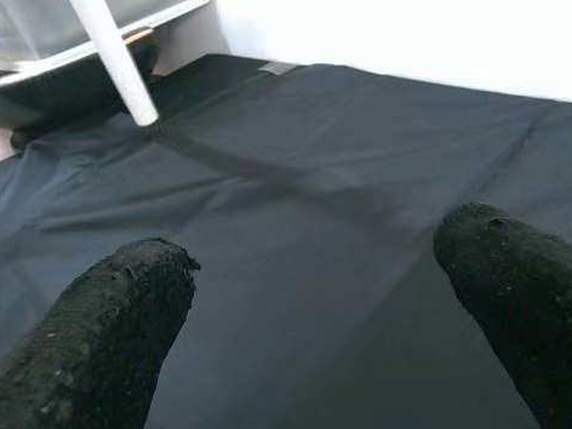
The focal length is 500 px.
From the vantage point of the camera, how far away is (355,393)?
0.263 m

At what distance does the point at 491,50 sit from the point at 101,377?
19.89 inches

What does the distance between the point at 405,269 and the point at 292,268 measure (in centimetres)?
7.9

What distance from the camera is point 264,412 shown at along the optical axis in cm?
27.0

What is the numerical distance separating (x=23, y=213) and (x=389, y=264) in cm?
40.6

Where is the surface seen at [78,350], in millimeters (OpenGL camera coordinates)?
(-26, -17, -64)

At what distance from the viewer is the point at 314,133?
1.626 ft

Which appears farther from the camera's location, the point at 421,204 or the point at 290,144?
the point at 290,144

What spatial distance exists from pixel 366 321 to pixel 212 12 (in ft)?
1.945

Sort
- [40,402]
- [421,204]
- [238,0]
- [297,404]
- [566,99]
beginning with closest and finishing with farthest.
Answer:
[40,402] → [297,404] → [421,204] → [566,99] → [238,0]

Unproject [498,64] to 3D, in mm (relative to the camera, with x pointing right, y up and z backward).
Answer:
(212, 149, -481)

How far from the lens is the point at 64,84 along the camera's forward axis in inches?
23.61

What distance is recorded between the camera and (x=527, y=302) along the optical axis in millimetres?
73

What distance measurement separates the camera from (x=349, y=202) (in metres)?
0.392

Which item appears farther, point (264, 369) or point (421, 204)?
point (421, 204)

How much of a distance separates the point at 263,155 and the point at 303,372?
0.255 m

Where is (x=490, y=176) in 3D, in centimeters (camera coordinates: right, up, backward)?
(15.6, 2.9, -37.2)

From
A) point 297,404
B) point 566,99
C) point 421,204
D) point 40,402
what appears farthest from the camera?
point 566,99

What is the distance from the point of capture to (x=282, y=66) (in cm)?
67.5

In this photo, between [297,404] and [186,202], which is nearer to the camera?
[297,404]

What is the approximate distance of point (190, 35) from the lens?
804 millimetres

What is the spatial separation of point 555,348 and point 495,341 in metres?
0.018

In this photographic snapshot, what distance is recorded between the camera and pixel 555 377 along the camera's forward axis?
69 millimetres
